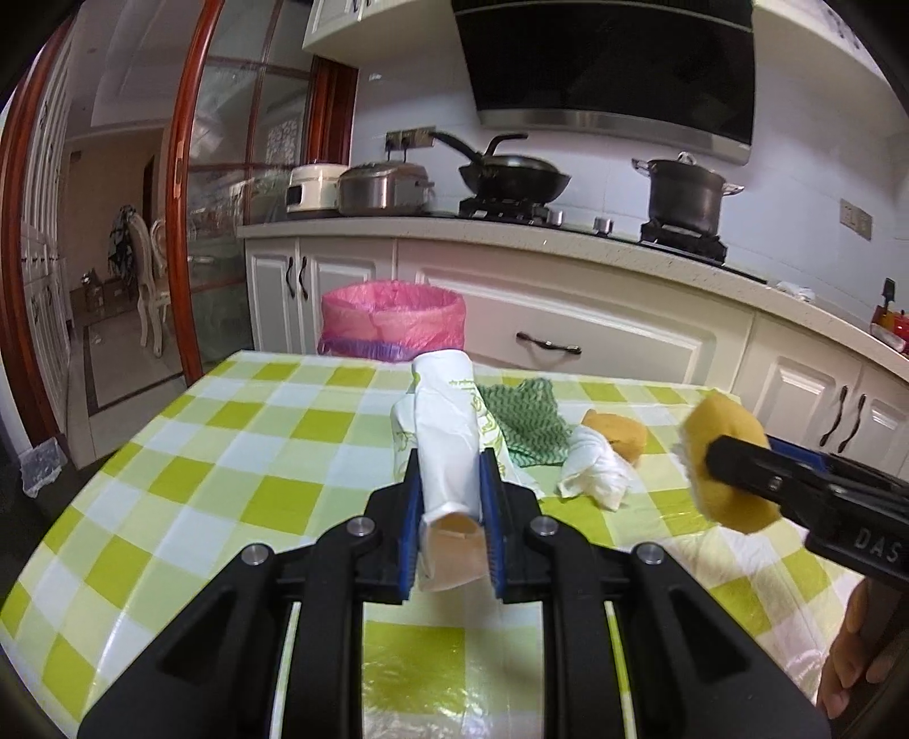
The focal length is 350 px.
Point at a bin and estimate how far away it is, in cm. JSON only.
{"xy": [392, 324], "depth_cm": 47.9}
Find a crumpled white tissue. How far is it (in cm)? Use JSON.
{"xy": [593, 472], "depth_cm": 25.0}
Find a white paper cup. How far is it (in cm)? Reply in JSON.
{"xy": [446, 437], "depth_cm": 11.7}
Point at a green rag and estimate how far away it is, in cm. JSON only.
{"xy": [528, 420], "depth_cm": 28.5}
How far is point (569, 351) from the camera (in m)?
0.61
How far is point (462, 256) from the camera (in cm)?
66.9
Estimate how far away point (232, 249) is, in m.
1.19
